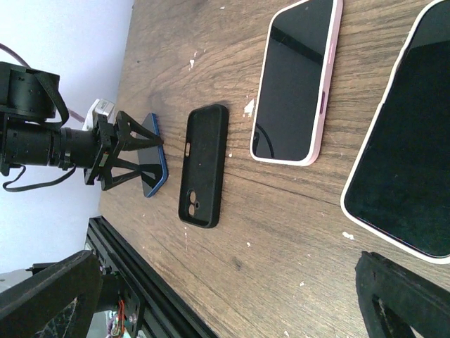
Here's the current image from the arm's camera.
Prompt: To move the blue-edged phone away from the middle of the image, do I slide it left or right?
A: right
B: left
Response: B: left

Prompt: Turning the camera which way, left or right, would fail to move the blue-edged phone toward the centre of the frame?
A: left
B: right
Response: B: right

